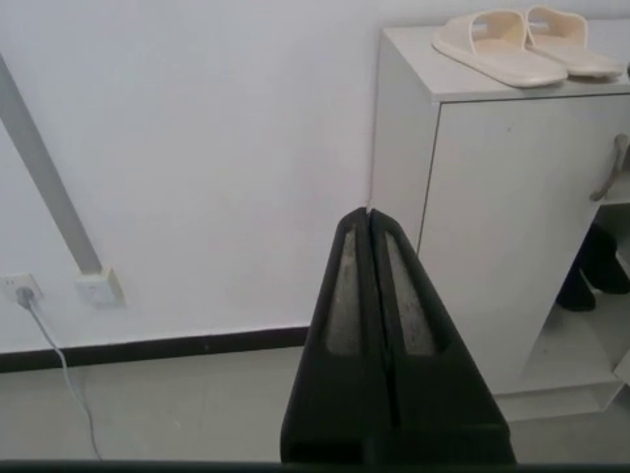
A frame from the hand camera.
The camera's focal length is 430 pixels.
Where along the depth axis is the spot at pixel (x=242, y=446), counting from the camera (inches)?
The camera is 42.5 inches from the spot at pixel (x=242, y=446).
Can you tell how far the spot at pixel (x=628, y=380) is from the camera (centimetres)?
About 97.8 centimetres.
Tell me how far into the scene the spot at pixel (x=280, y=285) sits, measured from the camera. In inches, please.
That's 44.4 inches.
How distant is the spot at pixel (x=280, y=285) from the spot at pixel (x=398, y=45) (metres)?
The distance is about 0.671 metres.
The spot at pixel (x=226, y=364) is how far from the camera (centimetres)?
123.5 centimetres or so.
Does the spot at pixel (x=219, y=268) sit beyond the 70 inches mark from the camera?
no
